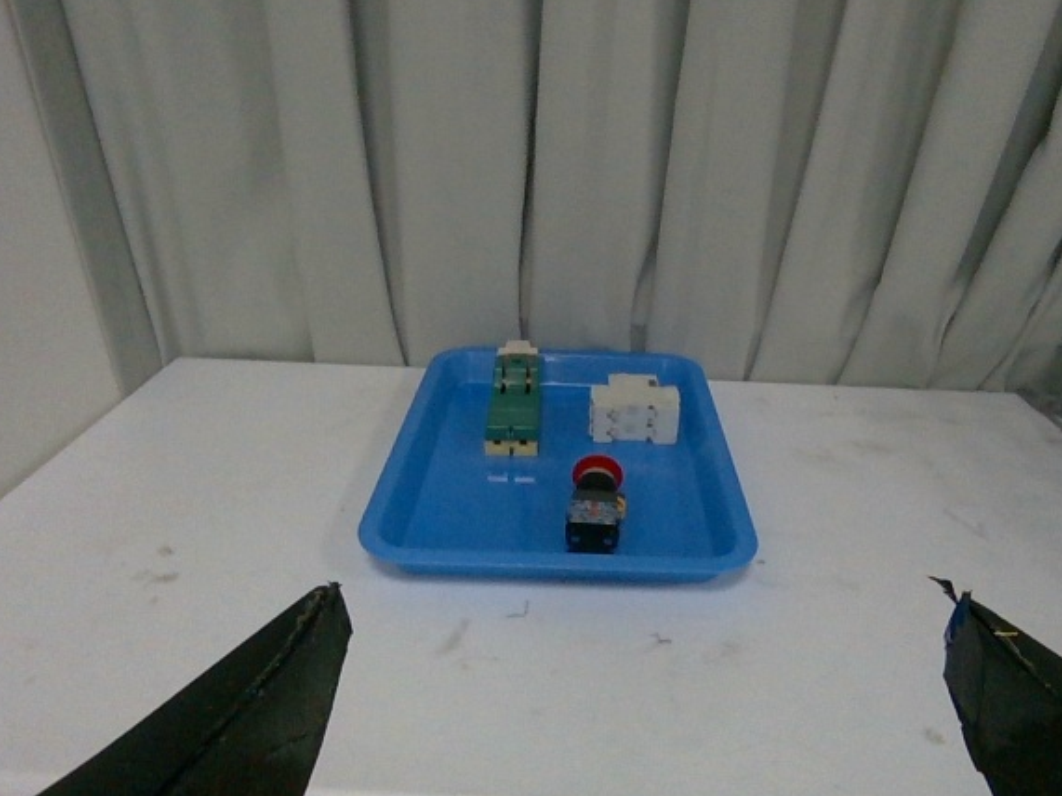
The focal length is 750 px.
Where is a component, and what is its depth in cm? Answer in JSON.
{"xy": [633, 408], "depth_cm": 62.7}
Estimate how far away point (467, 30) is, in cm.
55.9
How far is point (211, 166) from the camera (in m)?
0.636
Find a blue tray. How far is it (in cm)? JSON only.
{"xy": [451, 510], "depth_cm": 55.1}
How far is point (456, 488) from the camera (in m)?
0.577
